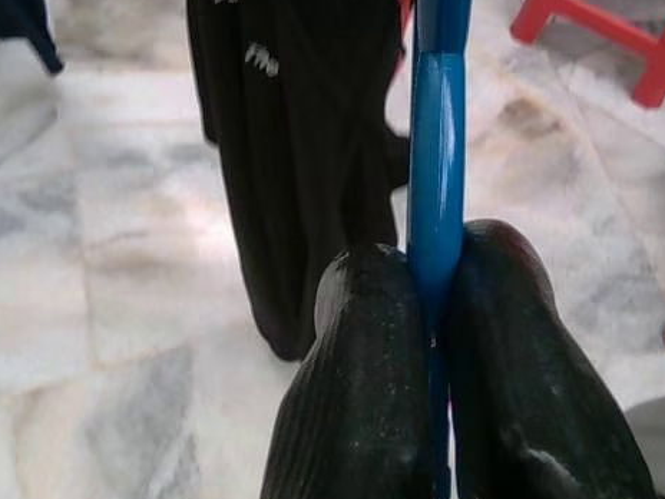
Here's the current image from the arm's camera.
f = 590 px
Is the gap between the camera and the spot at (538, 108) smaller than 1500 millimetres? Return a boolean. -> true
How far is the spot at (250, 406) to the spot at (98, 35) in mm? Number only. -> 777
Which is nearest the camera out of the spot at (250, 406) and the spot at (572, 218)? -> spot at (250, 406)
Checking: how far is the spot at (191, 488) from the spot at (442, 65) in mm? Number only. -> 847
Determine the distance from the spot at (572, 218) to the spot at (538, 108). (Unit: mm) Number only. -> 247
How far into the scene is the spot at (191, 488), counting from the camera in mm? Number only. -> 829
